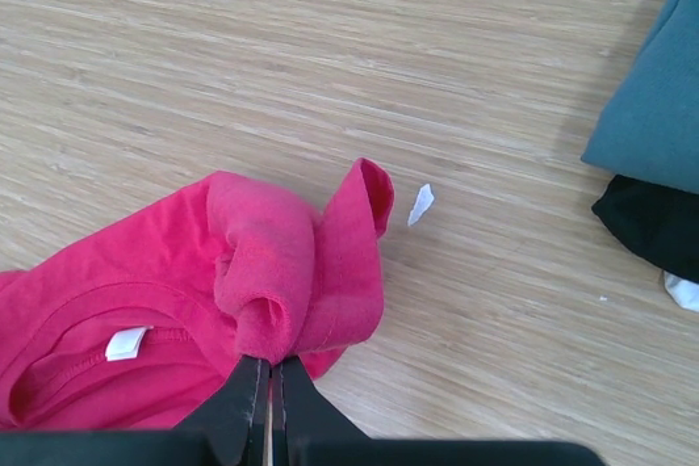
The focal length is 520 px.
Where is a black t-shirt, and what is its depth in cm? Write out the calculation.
Pixel: (653, 227)
Edge pixels: (641, 258), (660, 185)
Size in the image = sqrt((660 - 641)^2 + (258 - 185)^2) = 75 px
True size: about 3.7 cm
Depth = focal length * true size / size in the image = 520 * 3.7 / 75 = 25.7 cm
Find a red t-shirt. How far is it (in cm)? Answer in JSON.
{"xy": [276, 267], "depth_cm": 14.9}
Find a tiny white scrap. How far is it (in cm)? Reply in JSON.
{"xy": [419, 202], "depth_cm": 32.7}
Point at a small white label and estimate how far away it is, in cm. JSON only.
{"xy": [128, 343], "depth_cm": 34.8}
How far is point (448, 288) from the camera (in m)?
0.313
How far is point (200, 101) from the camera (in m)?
0.390
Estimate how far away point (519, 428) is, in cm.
28.9
